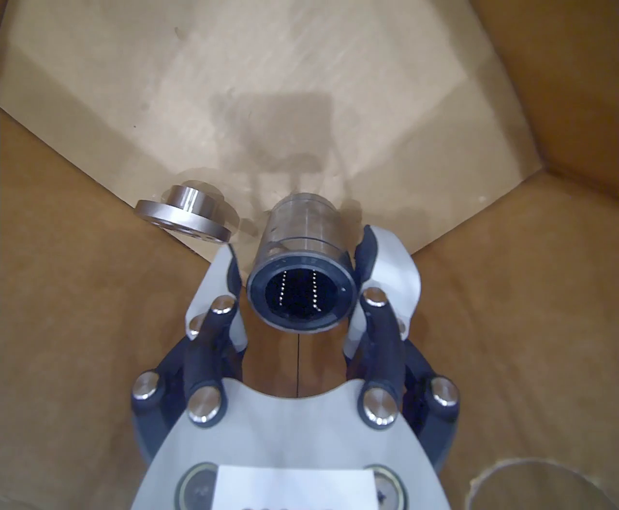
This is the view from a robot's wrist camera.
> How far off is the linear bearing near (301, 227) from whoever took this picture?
111 millimeters
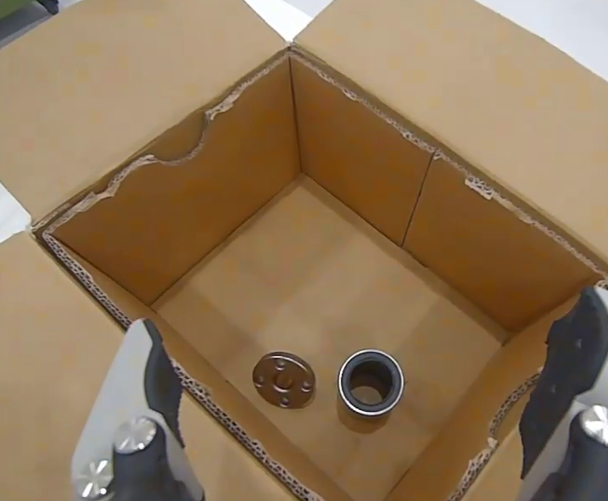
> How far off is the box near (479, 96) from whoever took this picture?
290 millimeters
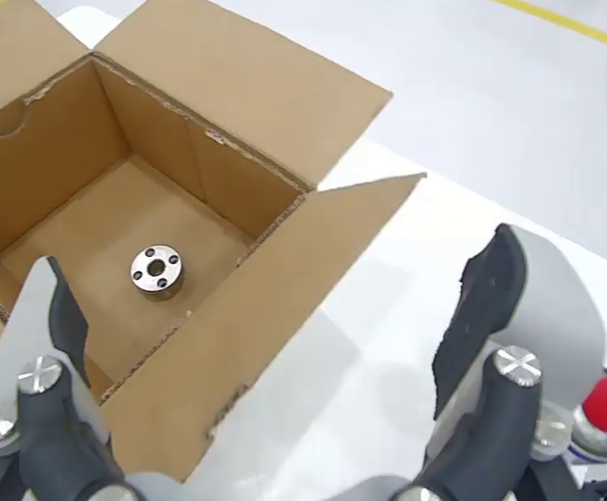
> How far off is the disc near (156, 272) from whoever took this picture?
457 millimeters
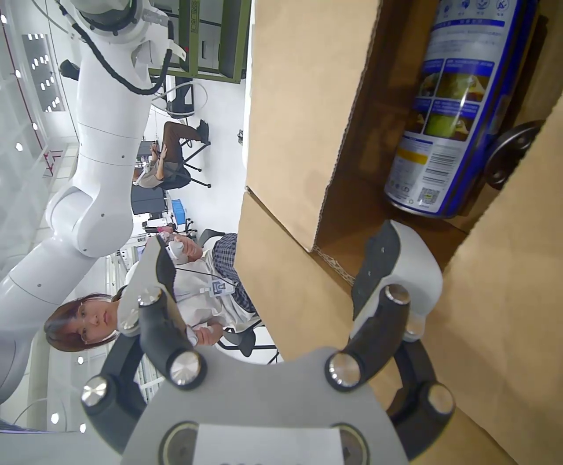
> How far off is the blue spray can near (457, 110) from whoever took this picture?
127 millimeters
